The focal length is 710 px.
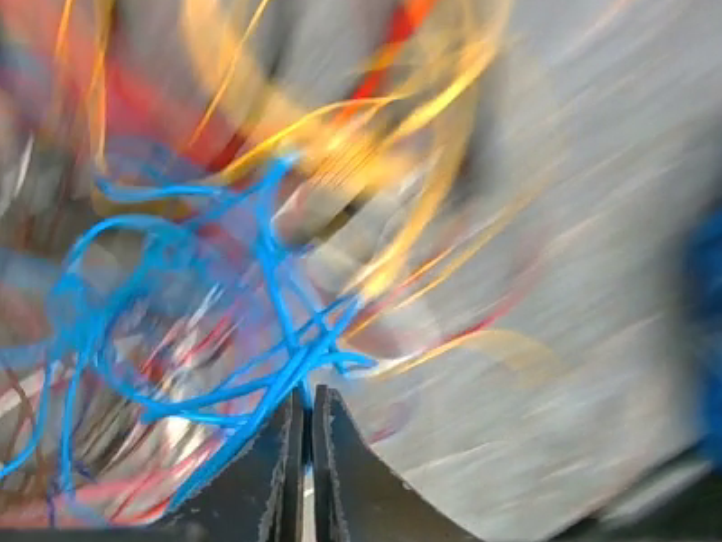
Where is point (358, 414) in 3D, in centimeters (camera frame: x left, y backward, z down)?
(0.2, -34.9, 7.1)

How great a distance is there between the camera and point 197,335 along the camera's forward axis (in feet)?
0.993

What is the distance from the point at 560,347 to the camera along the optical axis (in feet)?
1.381

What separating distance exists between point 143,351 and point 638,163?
0.338m

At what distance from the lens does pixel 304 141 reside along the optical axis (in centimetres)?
34.4

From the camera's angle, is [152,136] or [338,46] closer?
[152,136]

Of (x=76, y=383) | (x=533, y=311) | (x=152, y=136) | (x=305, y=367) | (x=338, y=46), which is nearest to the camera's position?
(x=76, y=383)

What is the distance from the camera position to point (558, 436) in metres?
0.415

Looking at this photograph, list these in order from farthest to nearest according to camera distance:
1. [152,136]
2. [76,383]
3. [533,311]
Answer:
[533,311] > [152,136] > [76,383]

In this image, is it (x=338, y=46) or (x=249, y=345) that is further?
(x=338, y=46)

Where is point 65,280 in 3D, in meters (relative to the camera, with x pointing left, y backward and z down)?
(0.118, -0.277, 0.004)

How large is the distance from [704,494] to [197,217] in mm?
371

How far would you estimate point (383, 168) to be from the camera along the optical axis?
36.7 cm

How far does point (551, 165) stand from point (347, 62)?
0.468 feet

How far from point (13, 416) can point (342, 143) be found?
195 millimetres

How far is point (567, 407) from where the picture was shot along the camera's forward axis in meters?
0.420

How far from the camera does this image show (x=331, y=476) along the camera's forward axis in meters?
0.094

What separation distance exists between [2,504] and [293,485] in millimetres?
218

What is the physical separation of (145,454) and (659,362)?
0.333 m

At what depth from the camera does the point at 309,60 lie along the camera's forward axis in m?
0.353

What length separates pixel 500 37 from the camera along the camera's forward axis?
41.9 centimetres

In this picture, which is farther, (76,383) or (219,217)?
(219,217)

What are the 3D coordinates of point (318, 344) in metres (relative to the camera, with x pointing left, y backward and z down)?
(0.021, -0.338, 0.035)
